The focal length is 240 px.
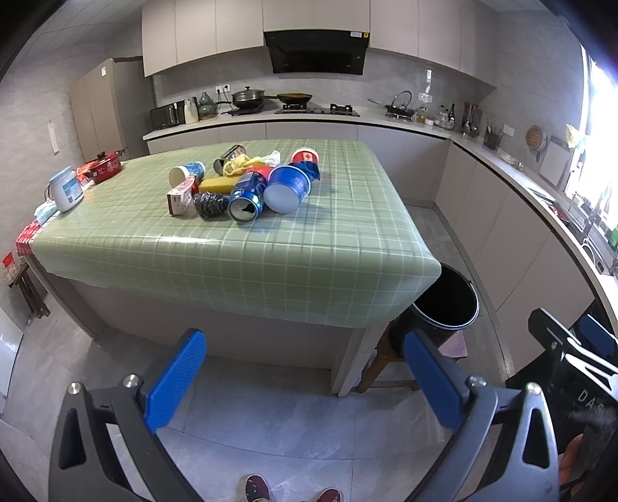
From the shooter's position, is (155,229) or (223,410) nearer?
(155,229)

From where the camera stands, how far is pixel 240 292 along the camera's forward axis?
0.392m

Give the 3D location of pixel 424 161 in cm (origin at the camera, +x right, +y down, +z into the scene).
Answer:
(110.7, -91.1, 178.4)

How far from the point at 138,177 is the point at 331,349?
0.988 metres

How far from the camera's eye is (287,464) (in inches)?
28.01

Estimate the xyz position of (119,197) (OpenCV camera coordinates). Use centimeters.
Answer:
(-57.3, -20.6, 55.4)

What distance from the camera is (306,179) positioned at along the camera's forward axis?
1.375 ft

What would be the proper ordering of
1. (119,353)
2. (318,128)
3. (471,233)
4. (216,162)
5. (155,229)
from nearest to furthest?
(155,229), (216,162), (119,353), (471,233), (318,128)

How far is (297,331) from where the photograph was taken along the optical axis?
2.624 ft

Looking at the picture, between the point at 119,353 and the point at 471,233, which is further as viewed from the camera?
the point at 471,233

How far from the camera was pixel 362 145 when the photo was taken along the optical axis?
2.634ft

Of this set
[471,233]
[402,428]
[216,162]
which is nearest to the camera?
[216,162]

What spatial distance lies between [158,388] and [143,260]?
0.410m

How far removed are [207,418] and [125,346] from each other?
0.697m

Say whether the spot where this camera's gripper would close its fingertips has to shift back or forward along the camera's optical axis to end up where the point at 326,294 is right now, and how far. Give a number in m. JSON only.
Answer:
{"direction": "forward", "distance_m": 0.245}

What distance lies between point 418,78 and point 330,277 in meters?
2.510

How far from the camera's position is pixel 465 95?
5.116 ft

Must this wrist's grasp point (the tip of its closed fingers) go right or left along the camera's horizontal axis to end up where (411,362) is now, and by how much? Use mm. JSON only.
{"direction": "right", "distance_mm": 54}

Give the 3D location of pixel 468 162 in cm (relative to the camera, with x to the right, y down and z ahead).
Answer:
(129.1, -77.5, 136.9)

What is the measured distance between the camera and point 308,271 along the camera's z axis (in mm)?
360

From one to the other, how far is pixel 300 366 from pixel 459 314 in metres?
0.749

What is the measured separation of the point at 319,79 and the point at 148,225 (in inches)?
89.48

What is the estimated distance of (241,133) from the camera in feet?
5.895

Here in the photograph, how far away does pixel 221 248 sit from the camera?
370 millimetres

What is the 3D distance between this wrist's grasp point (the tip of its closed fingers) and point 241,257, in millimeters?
258

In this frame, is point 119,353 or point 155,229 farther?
point 119,353

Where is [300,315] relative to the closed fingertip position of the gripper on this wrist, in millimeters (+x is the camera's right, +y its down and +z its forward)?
(-2, 59, 285)
